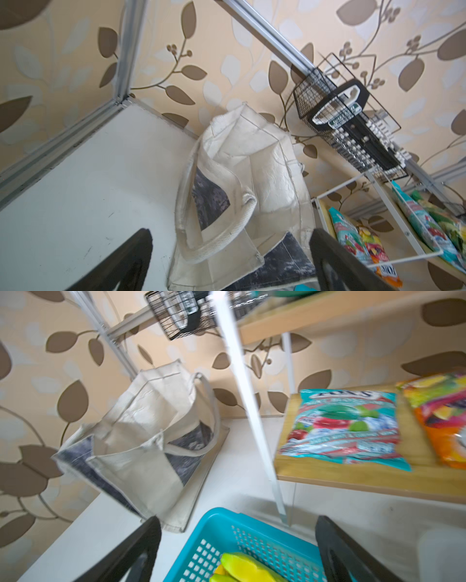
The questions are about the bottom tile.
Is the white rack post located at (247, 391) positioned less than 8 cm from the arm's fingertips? No
